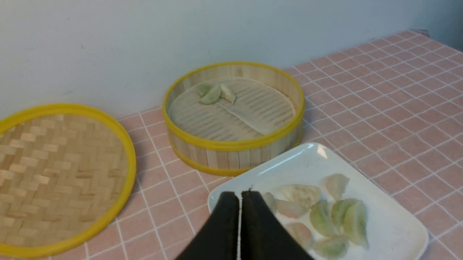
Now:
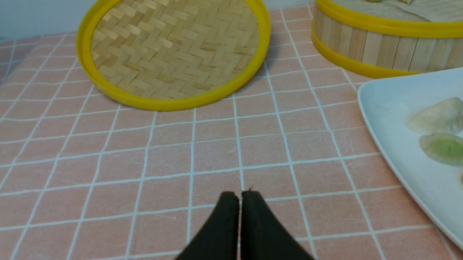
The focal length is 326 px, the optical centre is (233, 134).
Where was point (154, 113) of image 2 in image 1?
[49, 258]
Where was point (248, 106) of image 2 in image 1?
[130, 227]
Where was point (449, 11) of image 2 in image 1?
[261, 106]
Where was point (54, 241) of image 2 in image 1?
out of view
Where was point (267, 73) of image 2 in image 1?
[141, 187]
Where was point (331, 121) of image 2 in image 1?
[195, 226]
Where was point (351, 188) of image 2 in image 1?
out of view
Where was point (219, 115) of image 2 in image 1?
[107, 244]
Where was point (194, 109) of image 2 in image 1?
[85, 244]
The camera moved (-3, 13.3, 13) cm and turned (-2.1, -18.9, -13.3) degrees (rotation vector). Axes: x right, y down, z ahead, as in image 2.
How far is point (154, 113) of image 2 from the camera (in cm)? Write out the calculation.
Match in image 1: (49, 258)
Lens distortion: small
With the camera's turn undone = (49, 258) rotated by (2.1, 18.9, 13.3) degrees = (154, 202)
Shift in y = 202 − 113 = 89 px
Pixels from centre = 202 − 134 = 68 px
Depth = (focal length × move down − pixels from centre × move ahead) ÷ shift = (326 × 13.3 − 68 × 13) ÷ 89 = (4335.8 − 884) ÷ 89 = 3451.8 ÷ 89 = 38.8 cm
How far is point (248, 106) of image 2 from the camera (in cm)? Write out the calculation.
Match in image 1: (130, 227)
Lens distortion: small
With the camera's turn undone = (130, 227) rotated by (2.1, 18.9, 13.3) degrees = (224, 197)
Shift in y = 197 − 106 = 91 px
Pixels from centre = 197 − 134 = 63 px
Depth = (focal length × move down − pixels from centre × move ahead) ÷ shift = (326 × 13.3 − 63 × 13) ÷ 91 = (4335.8 − 819) ÷ 91 = 3516.8 ÷ 91 = 38.6 cm
